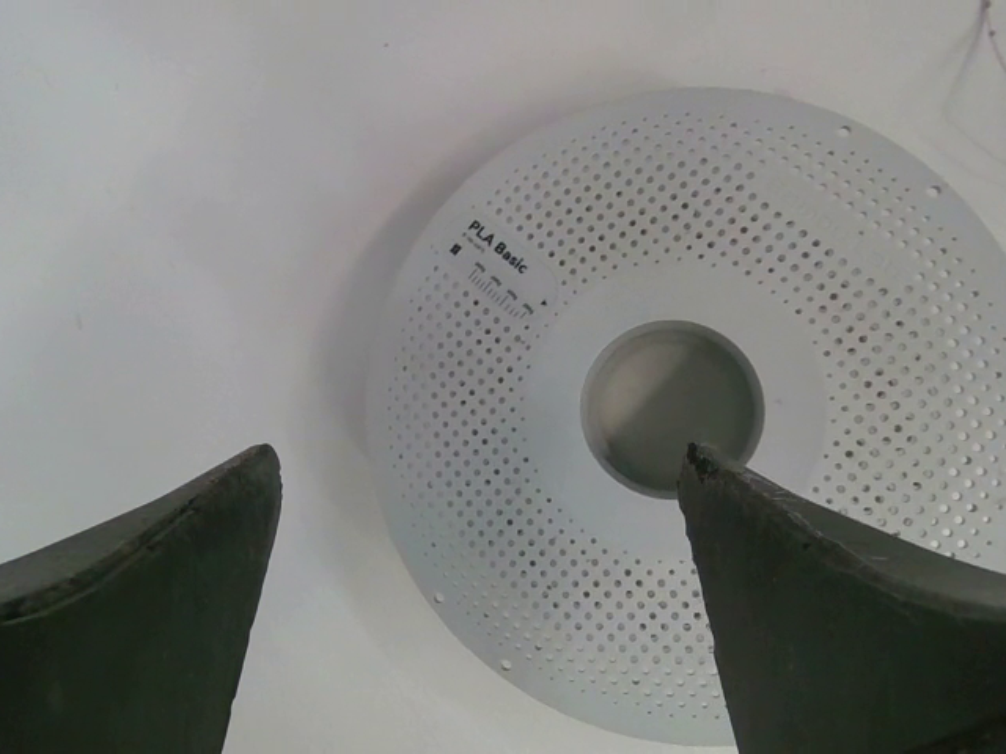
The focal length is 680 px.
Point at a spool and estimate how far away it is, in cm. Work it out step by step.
Position in the image: (706, 274)
Endpoints: (412, 571), (981, 224)
Apparent span = √((981 - 412)² + (571 - 224)²) = 666 px
True span ≈ 19.7 cm
Distance from the camera = focal length · true span / apparent span = 680 · 19.7 / 666 = 20.1 cm
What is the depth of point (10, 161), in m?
0.365
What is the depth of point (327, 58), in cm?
31.7
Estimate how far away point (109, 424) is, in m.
0.339
